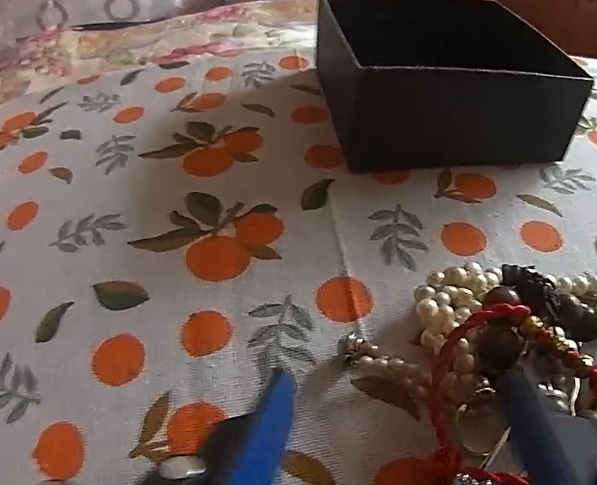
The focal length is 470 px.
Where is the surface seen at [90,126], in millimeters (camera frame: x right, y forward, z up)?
(-134, 267, 72)

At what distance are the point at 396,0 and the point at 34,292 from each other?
268mm

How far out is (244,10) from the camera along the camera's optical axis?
1.252m

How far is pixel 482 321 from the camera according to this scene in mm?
128

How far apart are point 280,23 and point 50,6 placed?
1209 millimetres

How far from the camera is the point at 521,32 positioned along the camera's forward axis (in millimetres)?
251

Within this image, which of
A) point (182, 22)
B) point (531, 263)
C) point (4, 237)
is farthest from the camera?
point (182, 22)

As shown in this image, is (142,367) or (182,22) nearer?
(142,367)

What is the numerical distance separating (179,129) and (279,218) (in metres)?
0.099

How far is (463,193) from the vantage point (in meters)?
0.213

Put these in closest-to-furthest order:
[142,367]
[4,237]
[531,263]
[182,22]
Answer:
[142,367] < [531,263] < [4,237] < [182,22]

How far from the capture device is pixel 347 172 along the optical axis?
0.738ft

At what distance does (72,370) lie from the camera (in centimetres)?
15.3

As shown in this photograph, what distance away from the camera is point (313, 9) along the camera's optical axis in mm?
1240

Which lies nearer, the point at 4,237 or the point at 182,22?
the point at 4,237

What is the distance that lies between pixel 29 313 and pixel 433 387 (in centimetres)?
16.1

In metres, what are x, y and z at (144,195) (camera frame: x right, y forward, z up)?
(-0.076, 0.218, 0.023)

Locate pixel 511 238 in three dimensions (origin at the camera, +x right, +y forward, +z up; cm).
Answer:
(9.4, 19.1, 0.2)

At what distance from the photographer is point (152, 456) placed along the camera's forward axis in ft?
0.432

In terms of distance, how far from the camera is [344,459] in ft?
0.425

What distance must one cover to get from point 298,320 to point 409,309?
0.136ft

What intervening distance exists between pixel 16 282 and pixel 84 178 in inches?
2.76
